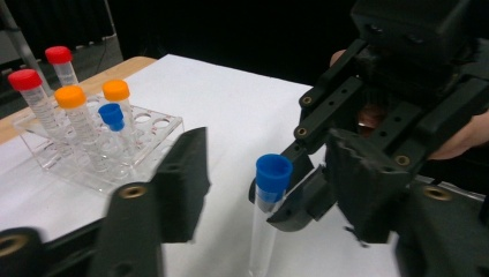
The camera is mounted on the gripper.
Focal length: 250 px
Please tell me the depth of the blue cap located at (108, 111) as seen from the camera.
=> It's about 19.8 centimetres away.
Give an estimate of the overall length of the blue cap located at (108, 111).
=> around 2.3 centimetres
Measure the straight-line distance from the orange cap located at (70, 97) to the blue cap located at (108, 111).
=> About 3.9 centimetres.
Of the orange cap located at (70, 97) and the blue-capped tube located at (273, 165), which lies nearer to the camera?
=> Going with the blue-capped tube.
